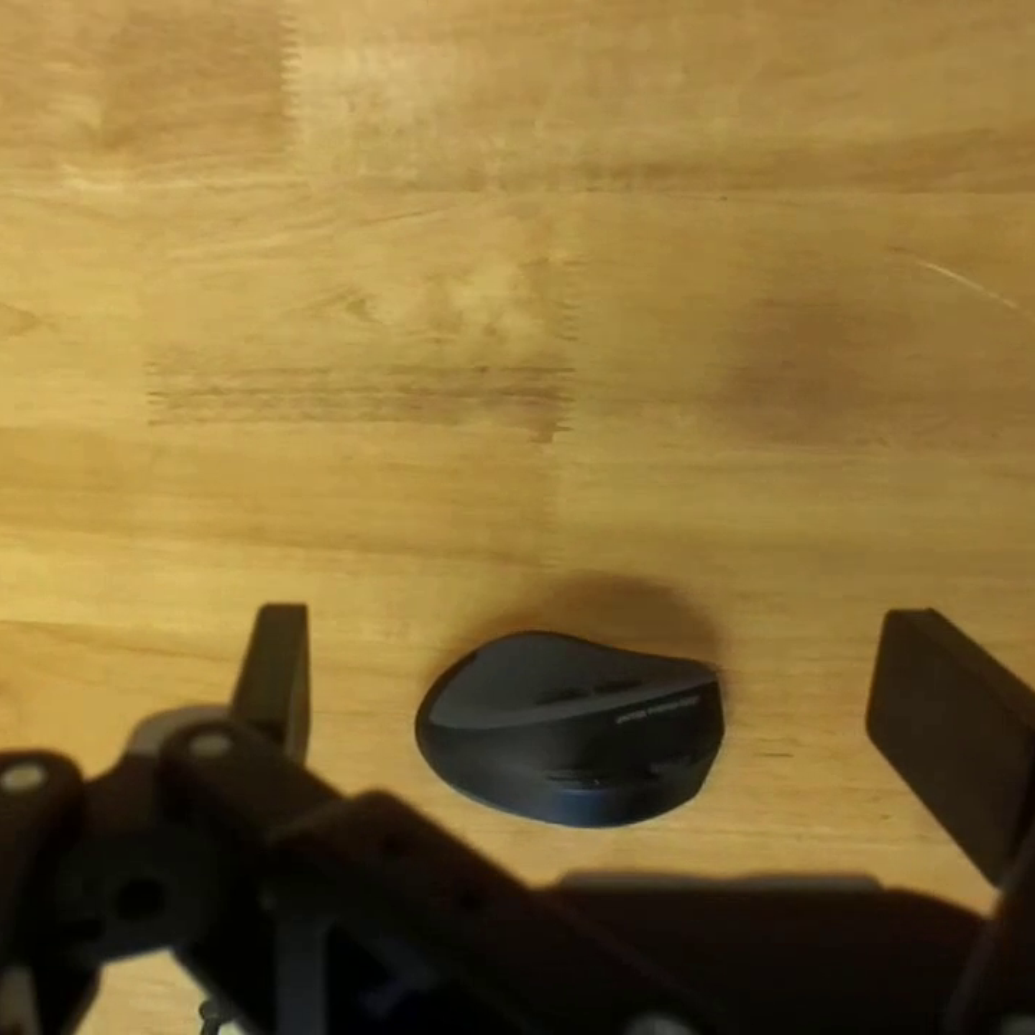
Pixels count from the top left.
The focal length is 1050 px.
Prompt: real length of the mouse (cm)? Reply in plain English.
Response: In the real world, the longest dimension of the mouse is about 10.1 cm.

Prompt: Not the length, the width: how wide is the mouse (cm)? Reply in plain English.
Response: A grasp on the mouse requires a jaw opening of about 6.4 cm.

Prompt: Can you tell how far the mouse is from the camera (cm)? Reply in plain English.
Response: From the lens, the mouse is about 34.1 cm away.

